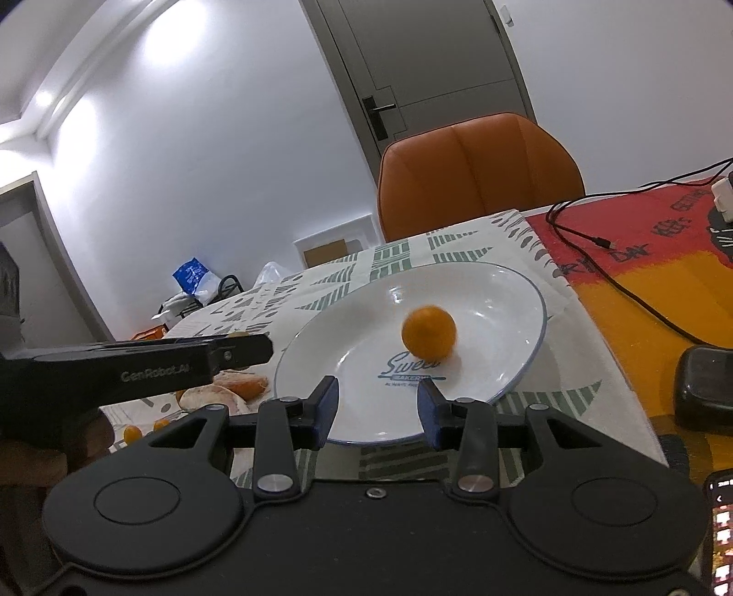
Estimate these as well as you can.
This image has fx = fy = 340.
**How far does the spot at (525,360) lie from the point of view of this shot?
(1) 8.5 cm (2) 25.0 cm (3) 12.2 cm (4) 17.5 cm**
(4)

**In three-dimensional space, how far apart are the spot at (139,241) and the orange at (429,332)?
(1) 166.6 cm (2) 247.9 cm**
(2)

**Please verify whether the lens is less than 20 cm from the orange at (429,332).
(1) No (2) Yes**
(1)

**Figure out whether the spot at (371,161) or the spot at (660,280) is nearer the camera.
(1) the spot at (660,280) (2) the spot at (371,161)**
(1)

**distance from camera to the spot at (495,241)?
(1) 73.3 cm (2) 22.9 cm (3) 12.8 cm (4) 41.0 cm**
(4)

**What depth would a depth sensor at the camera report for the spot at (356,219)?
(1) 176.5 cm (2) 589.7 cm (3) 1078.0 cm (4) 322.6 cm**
(1)

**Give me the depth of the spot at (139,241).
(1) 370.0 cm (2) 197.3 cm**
(2)

